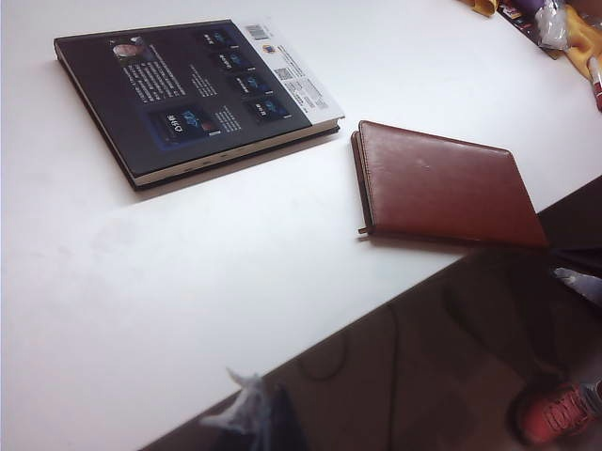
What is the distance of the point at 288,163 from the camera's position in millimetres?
453

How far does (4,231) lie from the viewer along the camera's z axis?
1.058 ft

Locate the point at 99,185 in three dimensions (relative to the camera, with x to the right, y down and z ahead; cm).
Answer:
(-18.0, -3.5, 36.8)

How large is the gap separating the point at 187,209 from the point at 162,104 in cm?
10.7

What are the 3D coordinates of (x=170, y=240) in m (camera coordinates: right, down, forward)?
(-0.117, 0.011, 0.363)

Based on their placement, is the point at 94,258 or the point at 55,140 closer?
the point at 94,258

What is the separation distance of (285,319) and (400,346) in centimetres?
98.7

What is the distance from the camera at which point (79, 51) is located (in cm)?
40.8

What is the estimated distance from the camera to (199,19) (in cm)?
53.0

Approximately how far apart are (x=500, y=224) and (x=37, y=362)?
450 mm

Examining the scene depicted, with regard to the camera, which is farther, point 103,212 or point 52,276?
point 103,212

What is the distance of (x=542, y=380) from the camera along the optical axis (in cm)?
136.6

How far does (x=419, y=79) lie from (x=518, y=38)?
0.333 metres

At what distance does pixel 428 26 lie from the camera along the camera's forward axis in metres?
0.717

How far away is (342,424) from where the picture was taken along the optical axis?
109.1 cm

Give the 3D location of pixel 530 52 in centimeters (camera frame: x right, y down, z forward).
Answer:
(41.0, -32.5, 79.6)

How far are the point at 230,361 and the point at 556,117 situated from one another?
2.143ft

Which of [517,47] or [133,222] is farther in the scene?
[517,47]

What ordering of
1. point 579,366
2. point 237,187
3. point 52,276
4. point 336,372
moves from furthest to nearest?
point 579,366 → point 336,372 → point 237,187 → point 52,276

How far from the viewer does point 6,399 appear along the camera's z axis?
269mm

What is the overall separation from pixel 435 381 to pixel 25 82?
1.202 metres

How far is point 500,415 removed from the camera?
1.252m

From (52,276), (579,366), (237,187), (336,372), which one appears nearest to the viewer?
(52,276)
